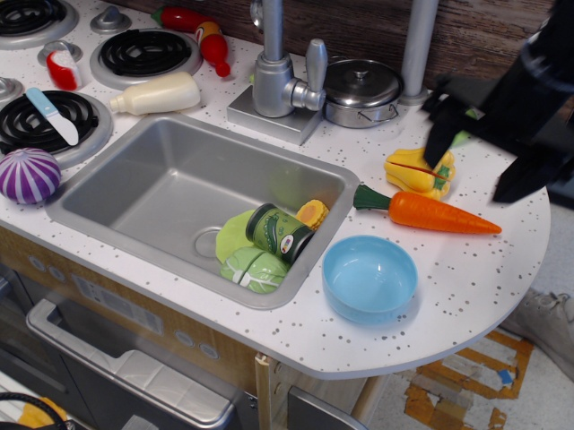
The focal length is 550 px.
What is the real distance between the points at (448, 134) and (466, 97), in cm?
2.7
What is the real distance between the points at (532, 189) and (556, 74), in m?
0.088
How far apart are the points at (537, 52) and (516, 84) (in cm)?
2.0
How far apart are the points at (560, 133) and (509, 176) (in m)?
0.052
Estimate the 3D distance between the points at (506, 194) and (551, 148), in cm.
4.3
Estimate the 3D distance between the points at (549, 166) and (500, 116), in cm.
4.5
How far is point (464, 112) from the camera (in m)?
0.344
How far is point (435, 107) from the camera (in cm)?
34.2
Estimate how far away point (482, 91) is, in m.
0.329
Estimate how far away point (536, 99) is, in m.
0.299
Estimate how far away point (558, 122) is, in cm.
32.8
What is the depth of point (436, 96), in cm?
33.8
